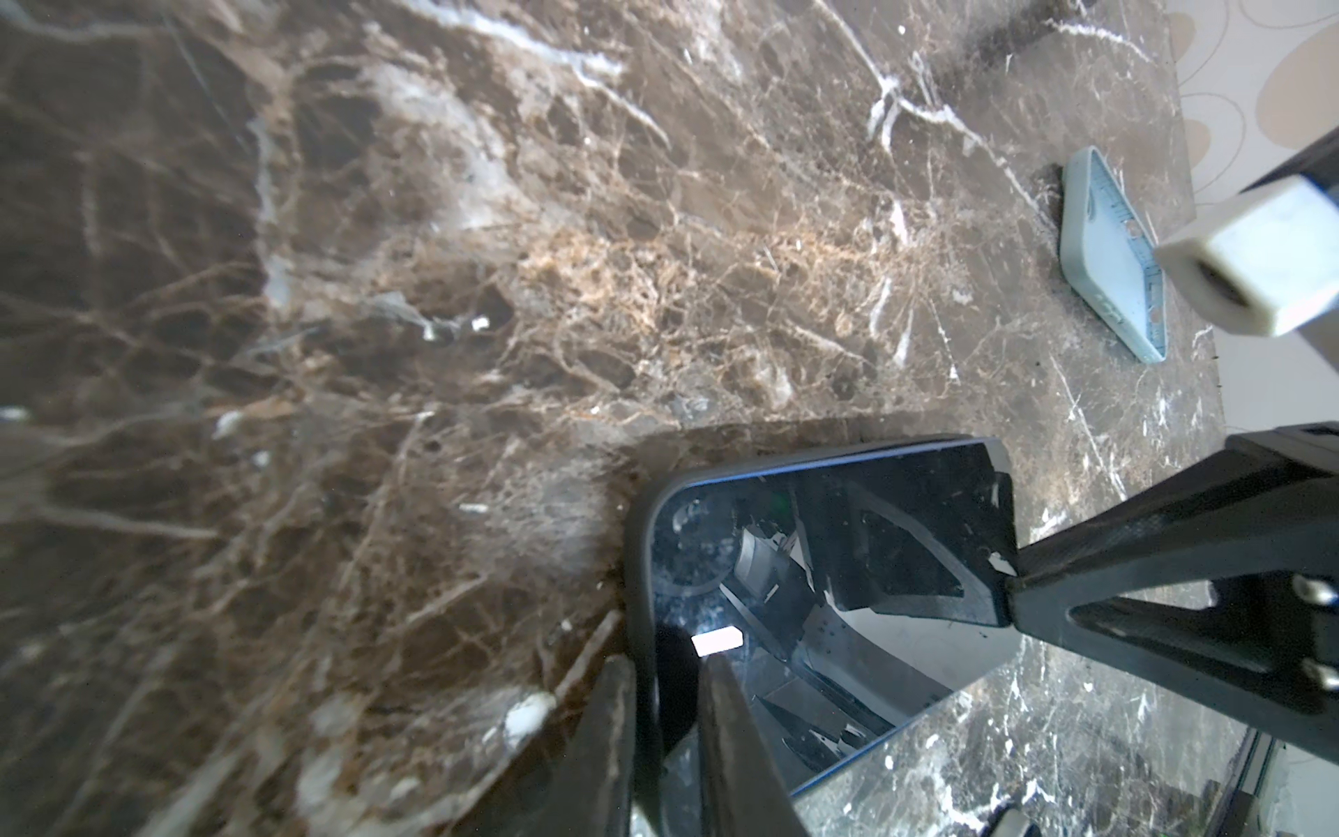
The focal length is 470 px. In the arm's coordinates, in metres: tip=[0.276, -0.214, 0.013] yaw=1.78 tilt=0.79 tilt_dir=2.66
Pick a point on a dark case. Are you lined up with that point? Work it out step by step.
Dark case: at (637, 552)
Spot straight below the gripper: (659, 689)
Gap right in the image ≈ -0.004 m
Gap up in the image ≈ 0.024 m
Image right, in the arm's axes = (cos(yaw), sin(yaw)) = (cos(1.78), sin(1.78)) = (-0.208, 0.978)
Image up, in the arm's axes = (-sin(yaw), cos(yaw)) = (-0.978, -0.208)
Move = gap right · image right + gap up · image up = -0.004 · (-0.208, 0.978) + 0.024 · (-0.978, -0.208) = (-0.023, -0.009) m
Goal = tip + move = (0.276, -0.214) + (-0.023, -0.009) = (0.253, -0.223) m
Length of the move = √((-0.023)² + (-0.009)²) = 0.025 m
Lined up (within 0.02 m)? 0.025 ≥ 0.02, so no
